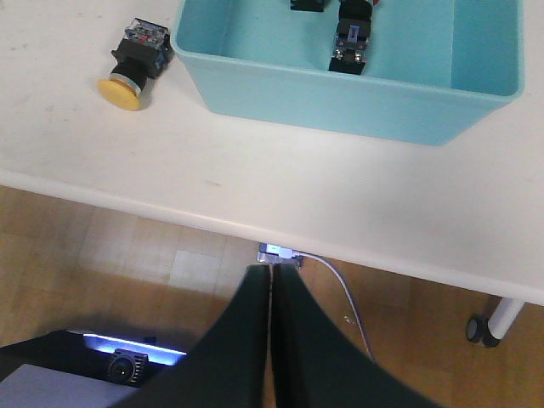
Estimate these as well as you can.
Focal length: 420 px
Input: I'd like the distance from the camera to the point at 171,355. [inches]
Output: Roughly 38.3 in
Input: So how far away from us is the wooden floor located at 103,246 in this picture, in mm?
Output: Roughly 1159 mm
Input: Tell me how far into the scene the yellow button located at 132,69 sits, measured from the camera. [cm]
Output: Roughly 36.9 cm
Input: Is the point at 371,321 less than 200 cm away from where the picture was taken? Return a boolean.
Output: True
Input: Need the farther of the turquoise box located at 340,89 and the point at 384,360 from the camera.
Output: The point at 384,360
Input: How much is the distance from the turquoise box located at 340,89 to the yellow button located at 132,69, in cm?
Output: Roughly 18.8 cm
